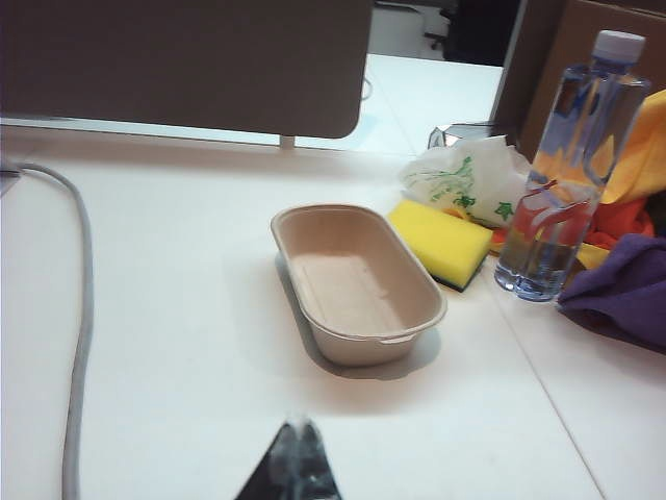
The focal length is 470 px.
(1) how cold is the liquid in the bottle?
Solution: Can't tell its temperature from a photo.
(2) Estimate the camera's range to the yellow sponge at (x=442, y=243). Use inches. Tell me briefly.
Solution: About 18.0 inches.
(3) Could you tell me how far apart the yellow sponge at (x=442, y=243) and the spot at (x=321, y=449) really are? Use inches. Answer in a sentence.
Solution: The distance is about 9.3 inches.
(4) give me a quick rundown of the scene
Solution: A white tabletop with an empty beige container in the middle and a yellow sponge right beside it. To the right are a clear bottle with a white cap, a crumpled white plastic bag with green print, and some purple, orange and yellow cloth. A dark panel runs across the back and a grey cable lies along the left side.
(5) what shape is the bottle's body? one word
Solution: Cylindrical
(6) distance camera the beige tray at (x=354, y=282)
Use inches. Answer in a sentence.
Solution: It's roughly 17.4 inches from the lens.
